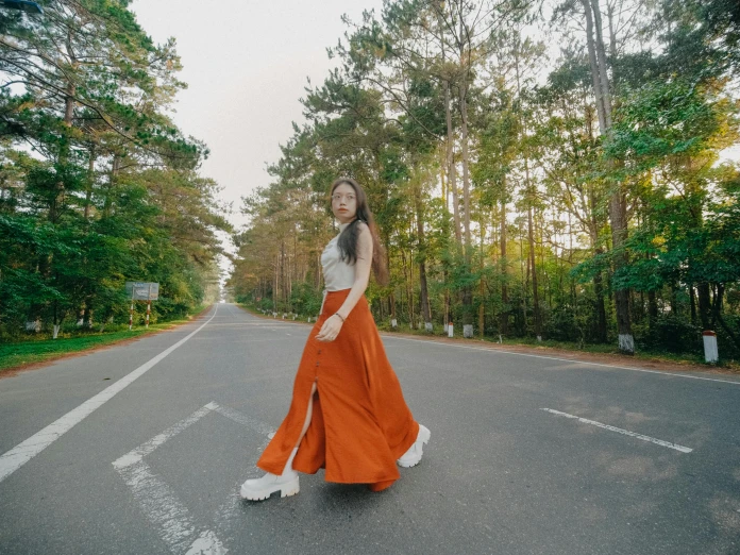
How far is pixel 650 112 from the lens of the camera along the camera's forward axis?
790 centimetres

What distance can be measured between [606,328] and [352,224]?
732 inches

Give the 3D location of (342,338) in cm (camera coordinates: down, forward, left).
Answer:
(39, 218, 17)

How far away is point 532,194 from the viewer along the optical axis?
15.4m

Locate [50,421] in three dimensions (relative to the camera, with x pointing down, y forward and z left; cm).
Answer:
(157, 387, 347)

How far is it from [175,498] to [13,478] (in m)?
1.34

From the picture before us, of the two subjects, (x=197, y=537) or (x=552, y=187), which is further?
(x=552, y=187)

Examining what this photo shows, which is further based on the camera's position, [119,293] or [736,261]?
[119,293]

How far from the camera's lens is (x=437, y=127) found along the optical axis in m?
18.9

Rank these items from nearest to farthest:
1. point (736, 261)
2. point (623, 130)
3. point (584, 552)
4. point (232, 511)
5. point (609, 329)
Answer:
1. point (584, 552)
2. point (232, 511)
3. point (736, 261)
4. point (623, 130)
5. point (609, 329)

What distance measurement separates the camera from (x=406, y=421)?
242 cm

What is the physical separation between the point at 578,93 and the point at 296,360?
16739 millimetres

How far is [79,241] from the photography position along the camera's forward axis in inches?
461

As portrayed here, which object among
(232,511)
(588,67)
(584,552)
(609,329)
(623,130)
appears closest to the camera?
(584,552)

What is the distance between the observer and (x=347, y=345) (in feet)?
7.14

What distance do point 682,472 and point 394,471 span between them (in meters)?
2.19

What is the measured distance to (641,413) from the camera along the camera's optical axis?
12.5 ft

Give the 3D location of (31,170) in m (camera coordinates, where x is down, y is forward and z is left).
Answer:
(-4.06, 13.47, 12.78)

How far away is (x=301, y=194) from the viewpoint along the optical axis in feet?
115

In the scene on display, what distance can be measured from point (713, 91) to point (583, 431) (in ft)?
38.0

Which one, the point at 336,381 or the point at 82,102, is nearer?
the point at 336,381

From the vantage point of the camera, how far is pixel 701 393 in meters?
4.70

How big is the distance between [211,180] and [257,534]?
3156 cm
